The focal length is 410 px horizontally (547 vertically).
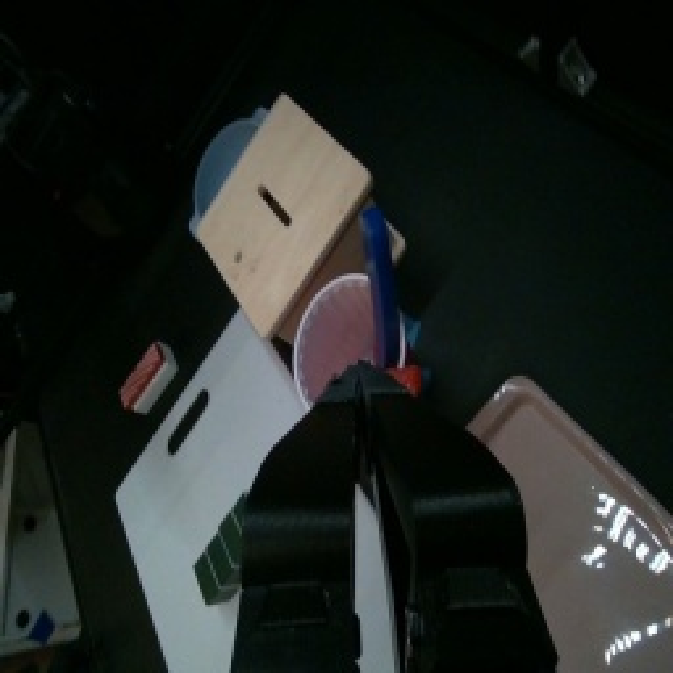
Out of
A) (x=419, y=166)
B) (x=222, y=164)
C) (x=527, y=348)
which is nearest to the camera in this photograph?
(x=527, y=348)

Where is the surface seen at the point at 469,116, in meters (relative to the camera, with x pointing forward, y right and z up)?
(0.443, 0.141, 0.179)

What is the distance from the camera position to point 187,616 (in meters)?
0.48

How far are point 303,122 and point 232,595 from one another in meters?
0.39

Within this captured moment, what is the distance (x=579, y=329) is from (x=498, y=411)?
0.09 m

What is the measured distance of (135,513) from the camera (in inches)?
21.59

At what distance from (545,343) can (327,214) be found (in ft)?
0.71

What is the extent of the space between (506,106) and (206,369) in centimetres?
42.5

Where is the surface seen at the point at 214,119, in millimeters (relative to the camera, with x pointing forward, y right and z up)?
(640, -195, 255)

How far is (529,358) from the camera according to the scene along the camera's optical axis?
371 millimetres

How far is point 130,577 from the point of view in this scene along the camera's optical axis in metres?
0.53

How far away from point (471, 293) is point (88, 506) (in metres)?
0.57

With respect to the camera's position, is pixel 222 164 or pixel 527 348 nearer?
pixel 527 348

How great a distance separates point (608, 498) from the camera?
0.32 metres

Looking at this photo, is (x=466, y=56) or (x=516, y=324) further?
(x=466, y=56)

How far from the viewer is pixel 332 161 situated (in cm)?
38.2

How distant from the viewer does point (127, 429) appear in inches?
23.11

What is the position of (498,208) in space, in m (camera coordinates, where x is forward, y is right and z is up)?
(0.410, 0.159, 0.096)

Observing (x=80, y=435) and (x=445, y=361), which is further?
(x=80, y=435)

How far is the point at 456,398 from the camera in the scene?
0.39 m

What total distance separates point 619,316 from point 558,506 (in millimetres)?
131

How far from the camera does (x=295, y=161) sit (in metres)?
0.40

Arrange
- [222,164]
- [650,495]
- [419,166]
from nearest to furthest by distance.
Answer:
[650,495]
[419,166]
[222,164]
